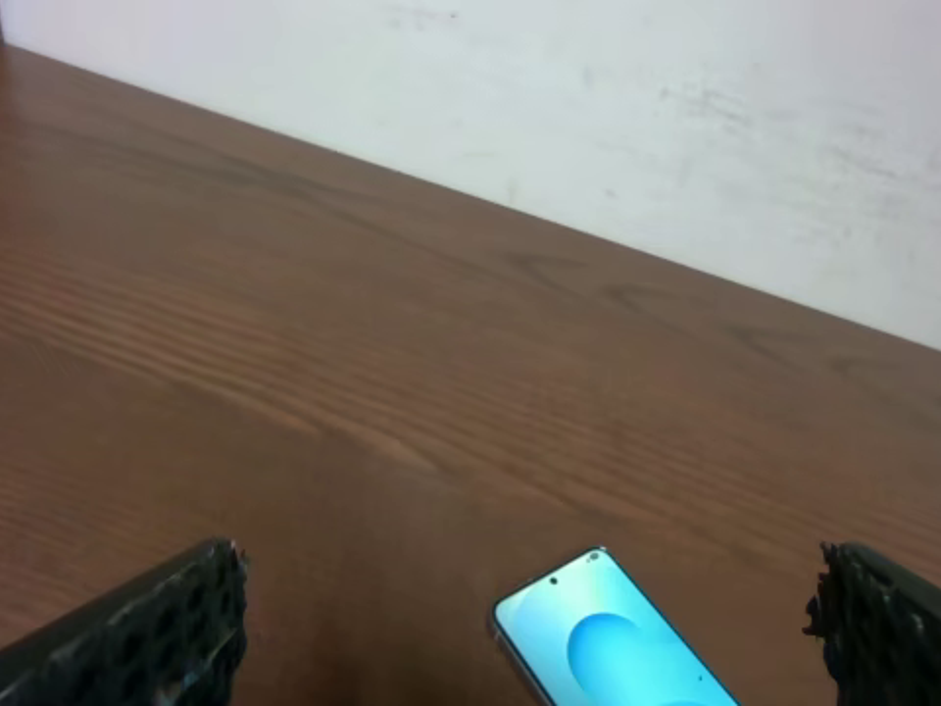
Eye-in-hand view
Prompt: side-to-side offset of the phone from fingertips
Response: right: 0.027 metres

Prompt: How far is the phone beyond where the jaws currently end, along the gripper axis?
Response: 0.108 metres

